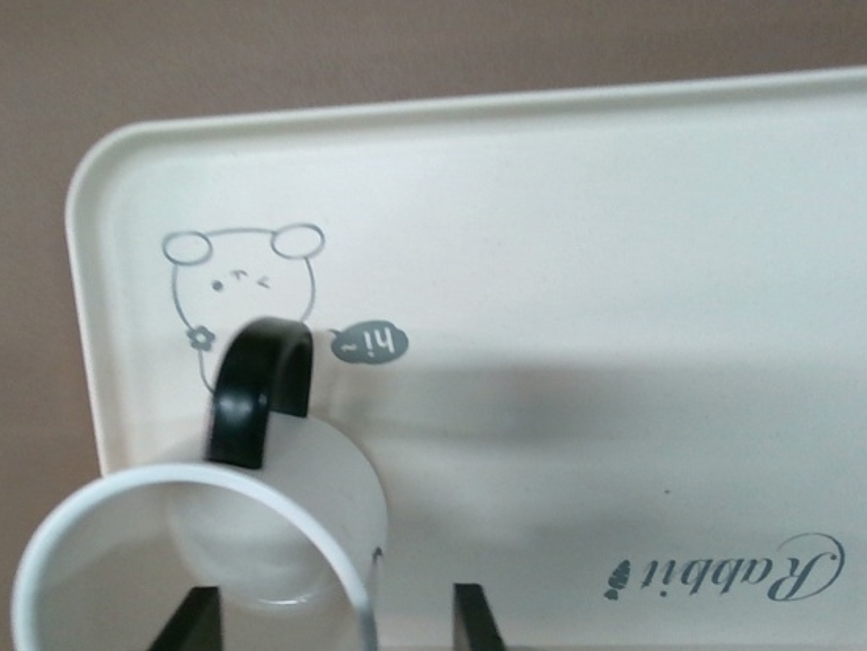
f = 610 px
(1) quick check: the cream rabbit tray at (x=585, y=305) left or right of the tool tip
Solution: Right.
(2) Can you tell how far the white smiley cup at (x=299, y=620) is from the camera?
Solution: 9.1 inches.
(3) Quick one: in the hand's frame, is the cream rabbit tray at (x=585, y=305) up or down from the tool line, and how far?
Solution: 3.3 inches up.
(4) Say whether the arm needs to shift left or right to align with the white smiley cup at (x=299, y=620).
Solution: Left.
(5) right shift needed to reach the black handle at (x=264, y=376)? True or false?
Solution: False.
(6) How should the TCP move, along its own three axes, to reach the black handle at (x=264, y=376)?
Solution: 0.8 inches left, 2.5 inches up and 0.5 inches forward.
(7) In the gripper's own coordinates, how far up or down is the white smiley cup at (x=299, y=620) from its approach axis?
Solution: 1.3 inches down.
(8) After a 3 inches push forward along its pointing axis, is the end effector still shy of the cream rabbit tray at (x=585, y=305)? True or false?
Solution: False.
